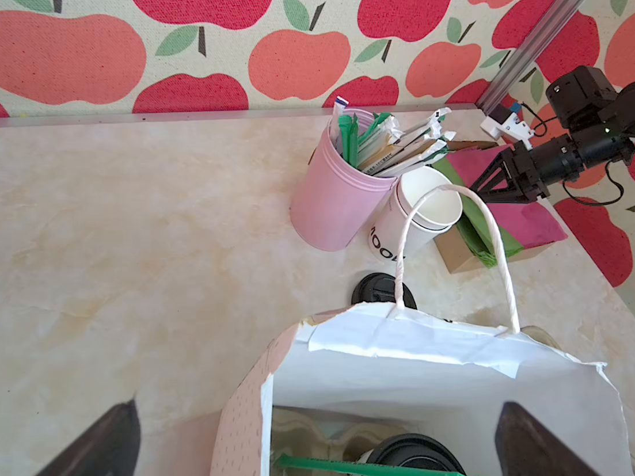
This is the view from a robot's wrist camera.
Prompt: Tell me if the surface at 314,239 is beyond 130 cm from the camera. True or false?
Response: False.

